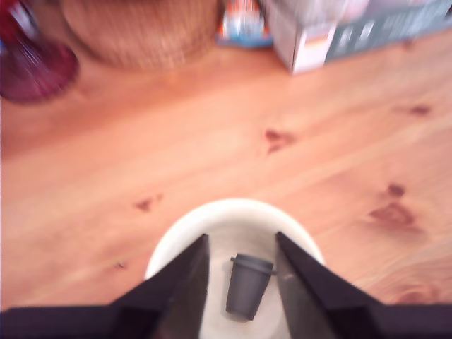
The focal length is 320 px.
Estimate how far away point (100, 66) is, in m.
0.33
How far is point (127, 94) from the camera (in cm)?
31.9
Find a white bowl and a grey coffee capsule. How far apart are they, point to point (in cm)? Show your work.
White bowl: pixel (176, 236), depth ≈ 20.4 cm
Grey coffee capsule: pixel (248, 286), depth ≈ 21.3 cm
Offset across the image ≈ 5.8 cm
Depth offset = 21.3 - 20.4 = 0.9 cm
Total distance = √(offset across the image² + depth offset²) = √(5.8² + 0.9²) = 5.9 cm
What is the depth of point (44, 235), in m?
0.26
